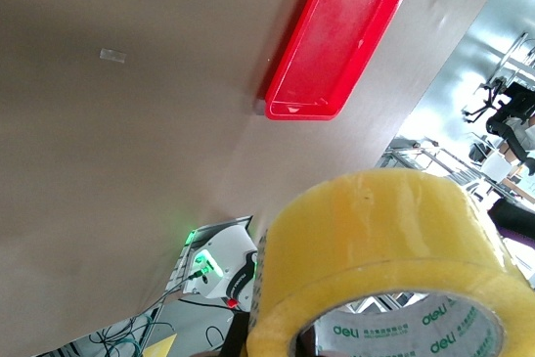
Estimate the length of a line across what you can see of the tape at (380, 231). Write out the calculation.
True size ≈ 9.2 cm
Opposite edges: (255, 286), (532, 289)
Apparent size = sqrt((532 - 255)^2 + (289 - 286)^2) = 277 px
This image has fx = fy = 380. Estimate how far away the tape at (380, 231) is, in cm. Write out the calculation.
Depth = focal length * true size / apparent size = 380 * 9.2 / 277 = 12.6 cm
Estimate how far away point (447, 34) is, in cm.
115.9
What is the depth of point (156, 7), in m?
0.471
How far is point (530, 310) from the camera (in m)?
0.125
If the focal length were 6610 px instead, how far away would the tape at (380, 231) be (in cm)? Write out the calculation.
Depth = focal length * true size / apparent size = 6610 * 9.2 / 277 = 219.5 cm
